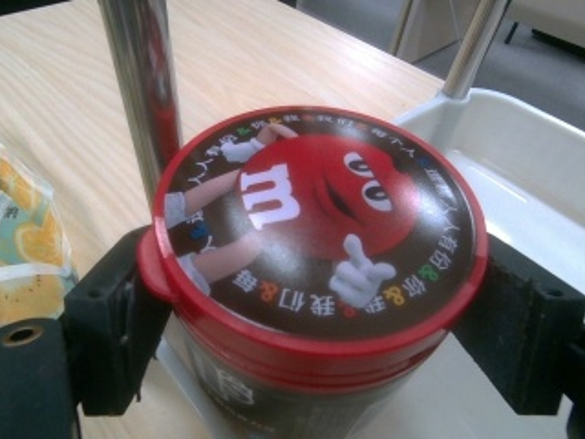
The red lid is roughly 2.4 in across.
From the lens, the red lid is about 2.9 in away.
